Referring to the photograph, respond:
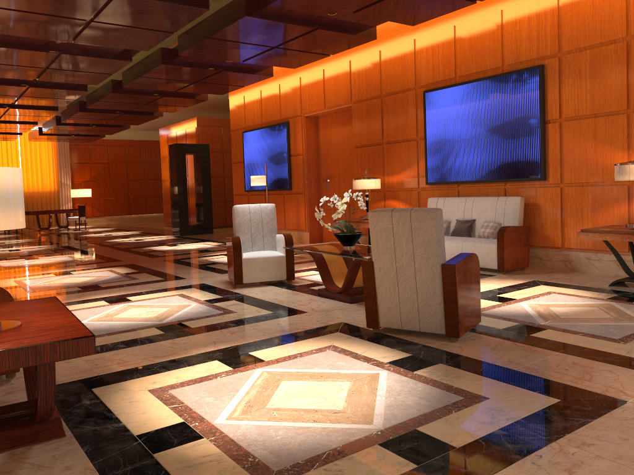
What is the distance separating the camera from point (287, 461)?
2.27 meters

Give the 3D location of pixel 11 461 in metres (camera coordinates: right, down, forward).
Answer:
(-1.31, 1.06, 2.36)

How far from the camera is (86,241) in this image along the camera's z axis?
14.2 meters

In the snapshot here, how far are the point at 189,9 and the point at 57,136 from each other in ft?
48.3

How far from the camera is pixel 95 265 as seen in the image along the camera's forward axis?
30.0 feet

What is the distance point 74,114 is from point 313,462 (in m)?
13.9

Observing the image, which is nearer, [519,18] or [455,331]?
[455,331]

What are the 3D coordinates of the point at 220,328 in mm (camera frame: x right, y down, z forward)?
(-801, 936, 4535)

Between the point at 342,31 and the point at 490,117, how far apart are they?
237 centimetres

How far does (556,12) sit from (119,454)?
6.75 meters

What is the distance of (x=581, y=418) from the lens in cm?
258

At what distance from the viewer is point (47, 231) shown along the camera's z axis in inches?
769

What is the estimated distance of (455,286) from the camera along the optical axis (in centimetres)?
379

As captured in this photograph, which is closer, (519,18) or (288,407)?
(288,407)

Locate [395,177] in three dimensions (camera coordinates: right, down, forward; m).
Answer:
(1.31, -0.63, 9.13)

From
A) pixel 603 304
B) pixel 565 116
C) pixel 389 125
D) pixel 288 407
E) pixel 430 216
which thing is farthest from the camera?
pixel 389 125

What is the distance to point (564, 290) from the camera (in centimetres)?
557

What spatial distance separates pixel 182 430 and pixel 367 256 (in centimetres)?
271

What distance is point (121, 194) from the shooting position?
25199mm

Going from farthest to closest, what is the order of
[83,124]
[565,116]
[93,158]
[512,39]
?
[93,158], [83,124], [512,39], [565,116]

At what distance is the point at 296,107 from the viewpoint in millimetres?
11391

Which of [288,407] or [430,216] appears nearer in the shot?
[288,407]

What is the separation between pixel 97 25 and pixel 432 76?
4761 millimetres
